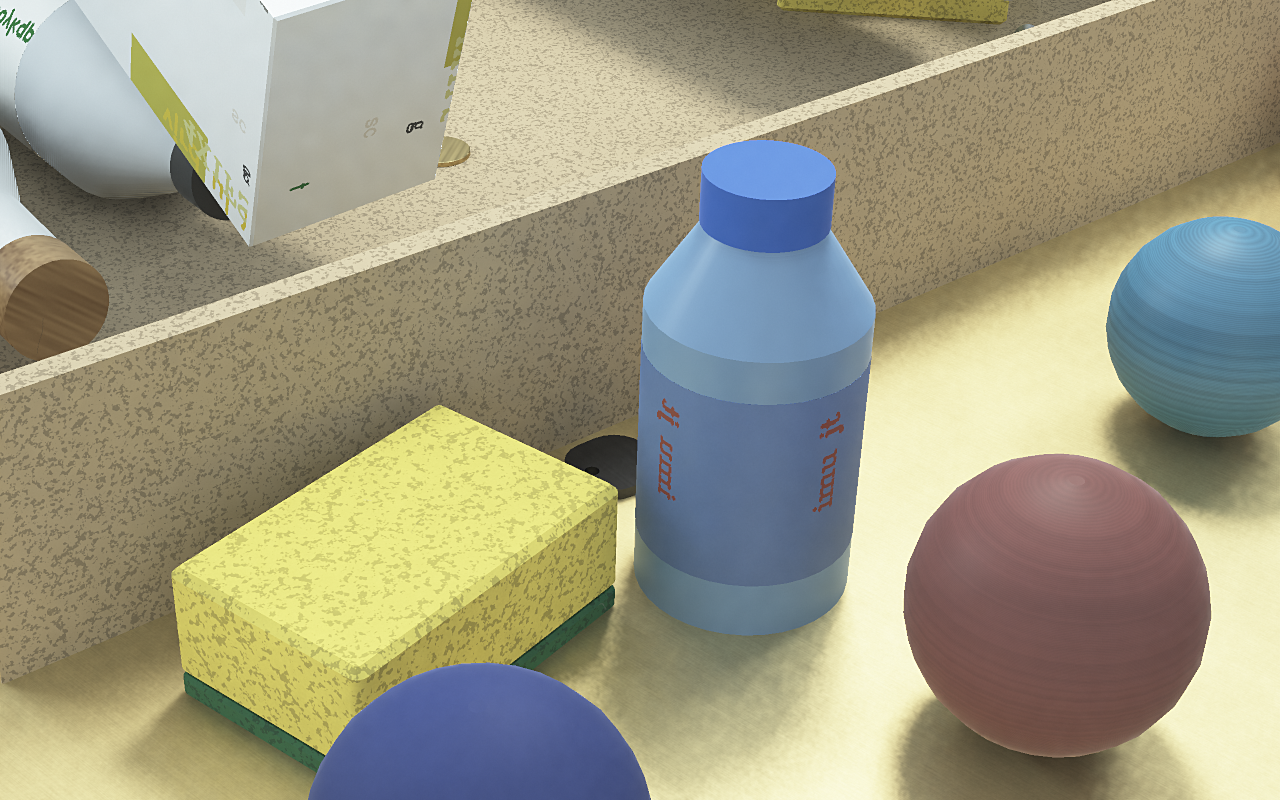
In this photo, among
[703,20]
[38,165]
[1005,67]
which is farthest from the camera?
[703,20]

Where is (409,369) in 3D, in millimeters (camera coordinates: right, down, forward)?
(-57, -8, 509)

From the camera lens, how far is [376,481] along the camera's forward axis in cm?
48.0

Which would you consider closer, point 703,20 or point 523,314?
point 523,314

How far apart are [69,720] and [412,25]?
0.668 ft

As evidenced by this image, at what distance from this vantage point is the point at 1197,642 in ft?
1.422

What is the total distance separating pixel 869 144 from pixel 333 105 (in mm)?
153

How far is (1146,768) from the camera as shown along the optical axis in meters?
0.458

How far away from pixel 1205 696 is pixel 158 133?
345 millimetres

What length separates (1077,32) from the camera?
2.062ft

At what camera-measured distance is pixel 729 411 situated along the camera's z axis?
0.459m

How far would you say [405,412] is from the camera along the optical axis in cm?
51.5

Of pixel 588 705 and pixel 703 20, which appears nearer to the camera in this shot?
pixel 588 705

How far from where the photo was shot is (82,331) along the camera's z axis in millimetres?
555

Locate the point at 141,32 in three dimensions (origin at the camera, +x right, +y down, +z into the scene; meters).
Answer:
(-0.143, -0.105, 0.586)

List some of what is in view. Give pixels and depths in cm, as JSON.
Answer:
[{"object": "ball", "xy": [1057, 605], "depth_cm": 42.0}]

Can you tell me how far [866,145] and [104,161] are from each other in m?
0.235

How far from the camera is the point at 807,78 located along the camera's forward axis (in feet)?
2.511
